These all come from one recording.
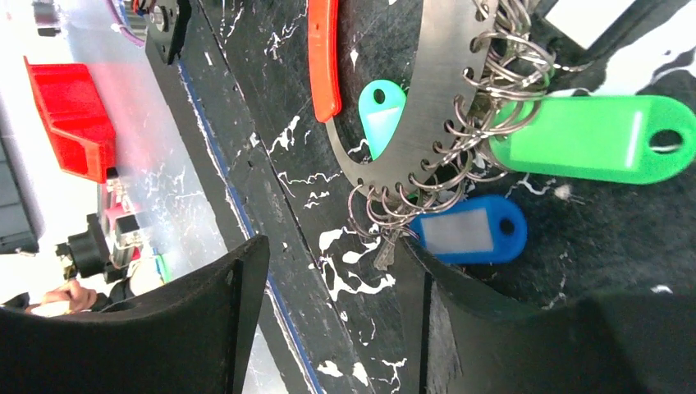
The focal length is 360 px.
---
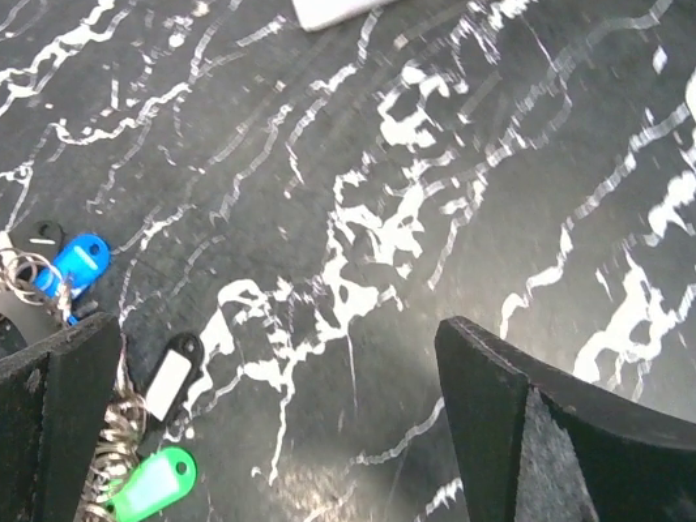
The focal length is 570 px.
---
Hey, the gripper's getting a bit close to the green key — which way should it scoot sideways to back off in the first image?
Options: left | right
left
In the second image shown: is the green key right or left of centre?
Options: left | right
left
